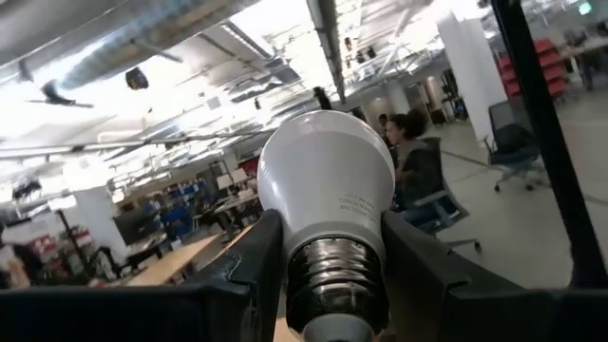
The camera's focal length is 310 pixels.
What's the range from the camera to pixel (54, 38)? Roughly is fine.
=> 8 feet
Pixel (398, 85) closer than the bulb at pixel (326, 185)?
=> no
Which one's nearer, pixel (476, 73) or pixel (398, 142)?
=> pixel (398, 142)
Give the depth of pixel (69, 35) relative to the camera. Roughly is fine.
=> 8 feet
